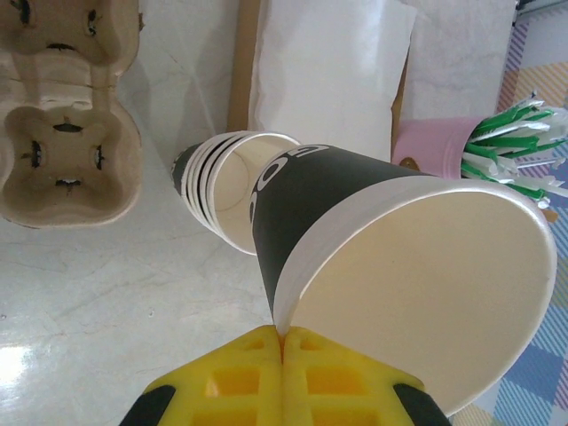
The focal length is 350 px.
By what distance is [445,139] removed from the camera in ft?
1.316

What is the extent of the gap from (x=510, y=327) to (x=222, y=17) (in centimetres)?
39.4

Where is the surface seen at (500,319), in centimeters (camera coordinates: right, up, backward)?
(7.5, -3.6, -11.6)

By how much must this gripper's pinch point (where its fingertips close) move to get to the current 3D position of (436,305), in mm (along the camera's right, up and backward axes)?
(59, 0, -40)

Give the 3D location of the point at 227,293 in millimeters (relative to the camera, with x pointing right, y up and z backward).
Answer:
(-65, -101, -444)

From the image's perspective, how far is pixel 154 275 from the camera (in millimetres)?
395

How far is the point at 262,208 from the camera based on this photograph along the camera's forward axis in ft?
0.426

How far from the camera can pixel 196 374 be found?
0.217 feet

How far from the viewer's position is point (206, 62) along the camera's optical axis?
381mm

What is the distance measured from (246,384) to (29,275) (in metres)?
0.354

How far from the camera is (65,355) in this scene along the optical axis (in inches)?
14.29

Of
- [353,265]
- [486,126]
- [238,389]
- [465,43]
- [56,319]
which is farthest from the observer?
[465,43]

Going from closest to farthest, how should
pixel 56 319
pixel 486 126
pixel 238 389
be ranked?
1. pixel 238 389
2. pixel 56 319
3. pixel 486 126

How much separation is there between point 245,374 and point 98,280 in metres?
0.351

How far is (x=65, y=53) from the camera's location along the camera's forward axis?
0.847 feet

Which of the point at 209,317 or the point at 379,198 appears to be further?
the point at 209,317

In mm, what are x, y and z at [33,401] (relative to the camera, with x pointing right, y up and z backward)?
(-254, -194, -357)

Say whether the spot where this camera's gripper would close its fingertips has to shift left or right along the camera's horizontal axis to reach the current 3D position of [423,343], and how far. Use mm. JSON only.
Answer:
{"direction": "right", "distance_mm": 54}

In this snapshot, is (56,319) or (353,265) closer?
(353,265)

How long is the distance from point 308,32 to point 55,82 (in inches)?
10.24

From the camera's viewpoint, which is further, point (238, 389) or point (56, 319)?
point (56, 319)

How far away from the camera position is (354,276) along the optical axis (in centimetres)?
14.3

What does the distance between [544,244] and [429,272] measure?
4.6 centimetres

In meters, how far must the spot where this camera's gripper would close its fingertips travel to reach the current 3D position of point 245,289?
0.372

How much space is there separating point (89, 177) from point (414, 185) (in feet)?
1.004

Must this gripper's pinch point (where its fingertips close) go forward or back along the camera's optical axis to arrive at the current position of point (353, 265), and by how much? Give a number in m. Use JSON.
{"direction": "forward", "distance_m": 0.050}

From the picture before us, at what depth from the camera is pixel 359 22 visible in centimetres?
40.7
